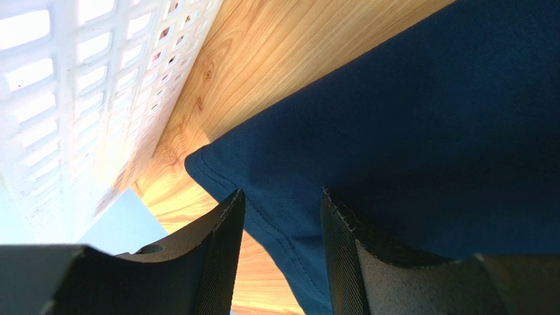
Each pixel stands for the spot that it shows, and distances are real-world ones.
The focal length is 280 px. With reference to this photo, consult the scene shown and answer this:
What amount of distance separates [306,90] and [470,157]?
68 millimetres

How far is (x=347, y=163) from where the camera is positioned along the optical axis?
5.15 inches

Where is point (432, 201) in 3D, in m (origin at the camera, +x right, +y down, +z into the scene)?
(0.062, 0.017, 0.119)

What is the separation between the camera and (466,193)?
4.31 inches

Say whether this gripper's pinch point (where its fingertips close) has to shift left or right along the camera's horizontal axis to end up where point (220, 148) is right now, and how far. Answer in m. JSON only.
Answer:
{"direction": "left", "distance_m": 0.037}

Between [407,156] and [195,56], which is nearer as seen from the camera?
[407,156]

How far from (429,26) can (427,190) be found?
64 millimetres

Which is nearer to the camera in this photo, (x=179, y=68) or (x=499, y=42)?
(x=499, y=42)

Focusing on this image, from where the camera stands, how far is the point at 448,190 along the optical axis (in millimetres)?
113

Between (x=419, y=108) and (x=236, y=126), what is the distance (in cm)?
9.3

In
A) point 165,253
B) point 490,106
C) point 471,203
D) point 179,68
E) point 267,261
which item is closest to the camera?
point 165,253

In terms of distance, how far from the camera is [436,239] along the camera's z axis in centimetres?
12.8

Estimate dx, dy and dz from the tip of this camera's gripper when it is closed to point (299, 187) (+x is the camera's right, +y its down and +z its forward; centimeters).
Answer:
(0.9, -0.4, 0.5)

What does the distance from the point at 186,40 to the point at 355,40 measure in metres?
0.072

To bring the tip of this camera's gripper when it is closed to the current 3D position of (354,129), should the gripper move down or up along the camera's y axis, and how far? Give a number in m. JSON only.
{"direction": "up", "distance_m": 0.032}

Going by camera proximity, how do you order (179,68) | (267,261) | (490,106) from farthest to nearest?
(267,261) > (179,68) > (490,106)

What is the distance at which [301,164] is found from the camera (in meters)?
0.145

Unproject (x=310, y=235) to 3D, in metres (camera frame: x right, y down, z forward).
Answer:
(0.016, 0.045, 0.172)

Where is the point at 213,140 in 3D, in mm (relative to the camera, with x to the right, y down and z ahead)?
(-45, -13, 180)

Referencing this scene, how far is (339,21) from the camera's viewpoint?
0.343ft

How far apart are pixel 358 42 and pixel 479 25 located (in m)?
0.038

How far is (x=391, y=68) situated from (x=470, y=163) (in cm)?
4.5

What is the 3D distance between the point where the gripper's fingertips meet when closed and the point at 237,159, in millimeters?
37

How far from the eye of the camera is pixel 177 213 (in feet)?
0.868

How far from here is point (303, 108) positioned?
5.00 inches

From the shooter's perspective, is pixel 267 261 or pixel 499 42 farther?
pixel 267 261

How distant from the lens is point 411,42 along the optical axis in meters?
0.092
